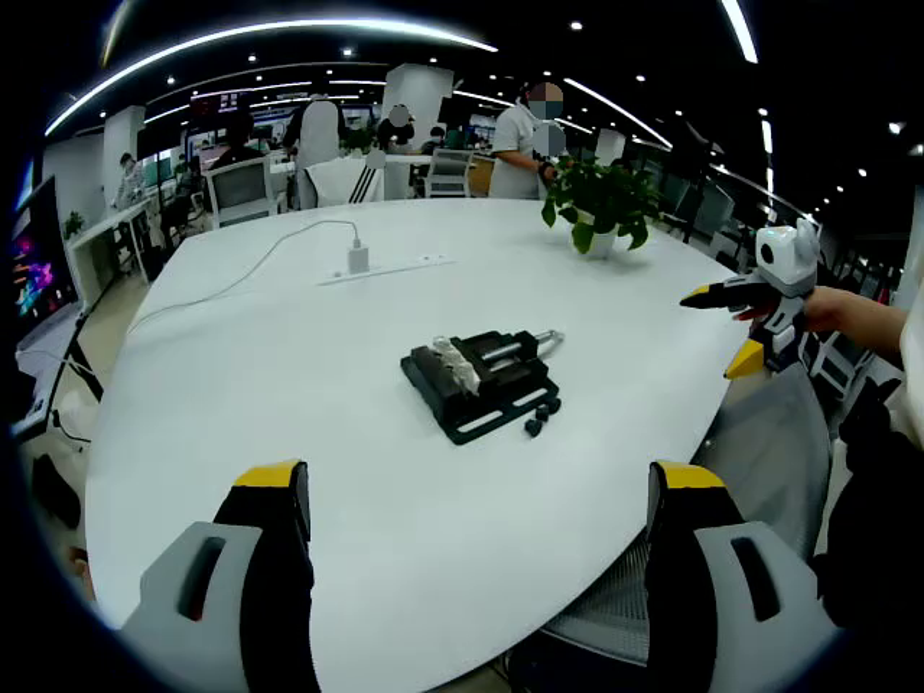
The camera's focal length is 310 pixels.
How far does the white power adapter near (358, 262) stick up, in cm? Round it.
About 5cm.
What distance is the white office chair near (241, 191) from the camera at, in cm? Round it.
About 132cm.
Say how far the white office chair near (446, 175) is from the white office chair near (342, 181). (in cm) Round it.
About 214cm.
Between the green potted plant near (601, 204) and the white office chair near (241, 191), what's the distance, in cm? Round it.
About 193cm.
